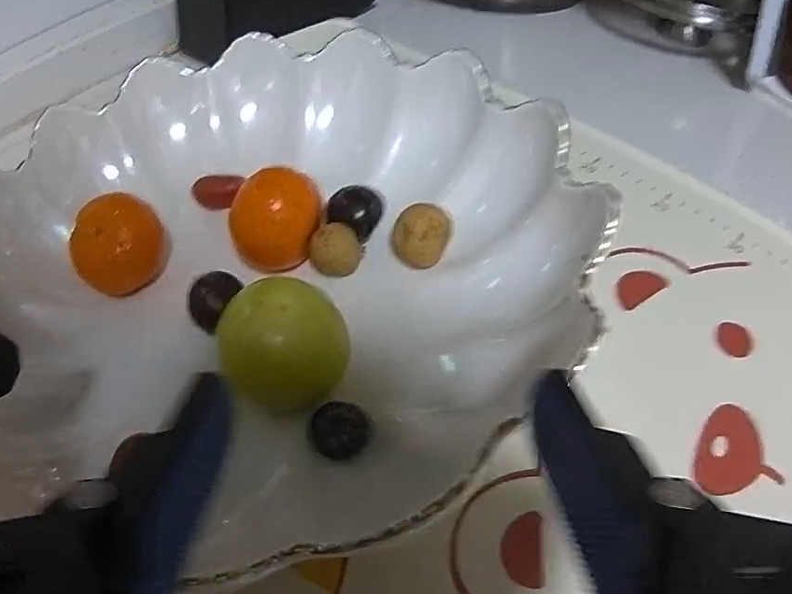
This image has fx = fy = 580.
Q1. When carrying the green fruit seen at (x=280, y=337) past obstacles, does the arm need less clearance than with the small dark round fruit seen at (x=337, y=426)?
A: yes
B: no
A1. B

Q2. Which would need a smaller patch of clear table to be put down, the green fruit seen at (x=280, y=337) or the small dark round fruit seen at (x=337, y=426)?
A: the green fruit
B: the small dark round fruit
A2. B

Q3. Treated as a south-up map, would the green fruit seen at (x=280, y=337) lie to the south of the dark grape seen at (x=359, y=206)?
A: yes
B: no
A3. B

